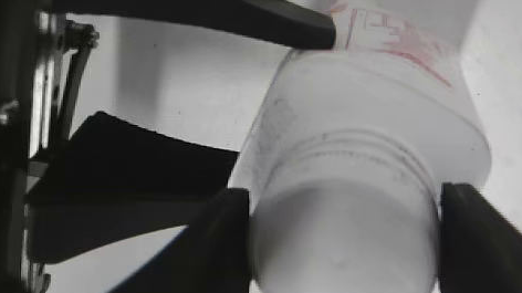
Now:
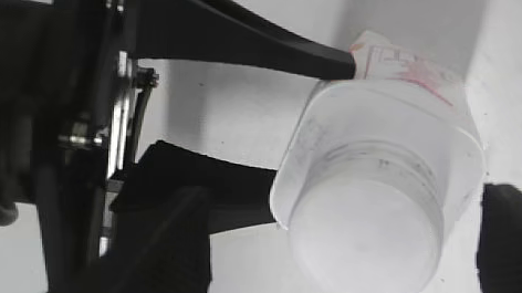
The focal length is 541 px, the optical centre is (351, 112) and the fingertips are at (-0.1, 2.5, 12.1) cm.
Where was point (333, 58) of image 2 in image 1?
[308, 22]
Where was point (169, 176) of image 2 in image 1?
[108, 158]
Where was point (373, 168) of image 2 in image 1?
[354, 166]
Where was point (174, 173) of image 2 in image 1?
[114, 154]
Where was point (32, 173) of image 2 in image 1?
out of view
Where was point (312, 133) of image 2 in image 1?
[280, 116]
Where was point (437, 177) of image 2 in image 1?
[433, 177]
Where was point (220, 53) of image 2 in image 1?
[167, 11]
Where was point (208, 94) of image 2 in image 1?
[164, 56]
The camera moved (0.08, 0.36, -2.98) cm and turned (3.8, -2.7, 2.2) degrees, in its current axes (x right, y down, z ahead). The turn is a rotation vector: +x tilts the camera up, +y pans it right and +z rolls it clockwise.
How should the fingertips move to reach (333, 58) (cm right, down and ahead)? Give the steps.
Match in image 1: (308, 22)
Lens distortion: small
Without the rotation = (308, 22) rotated by (-3.8, 2.7, -2.2) degrees = (331, 60)
Shift in x = 331 - 333 = -2 px, too small to triangulate
Depth ≈ 17.3 cm
Right of the camera = (x - centre x) × depth / focal length = (333 - 351) × 17.3 / 541 = -0.6 cm
Down from the camera = (y - centre y) × depth / focal length = (58 - 112) × 17.3 / 541 = -1.7 cm
From the fingertips = (right, down, depth) - fingertips = (-0.6, -1.7, 17.3) - (-0.1, 2.5, 12.1) = (-0.5, -4.2, 5.2) cm
Between the fingers? no
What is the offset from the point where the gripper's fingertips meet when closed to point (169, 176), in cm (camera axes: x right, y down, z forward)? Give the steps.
Match in image 1: (108, 158)
Lens distortion: small
Without the rotation = (108, 158) rotated by (-3.8, 2.7, -2.2) degrees = (139, 202)
Shift in x = 139 - 169 = -30 px
Pixels from centre = 139 - 351 = -212 px
Depth = (focal length × move right - pixels from centre × move ahead) / shift = (541 × 0.08 - (-212) × (-2.98)) / (-30) = (43.28 - 631.76) / (-30) = -588.48 / (-30) = 19.6 cm
Right of the camera = (x - centre x) × depth / focal length = (169 - 351) × 19.6 / 541 = -6.6 cm
Down from the camera = (y - centre y) × depth / focal length = (176 - 112) × 19.6 / 541 = 2.3 cm
From the fingertips = (right, down, depth) - fingertips = (-6.6, 2.3, 19.6) - (-0.1, 2.5, 12.1) = (-6.5, -0.2, 7.5) cm
Between the fingers? no
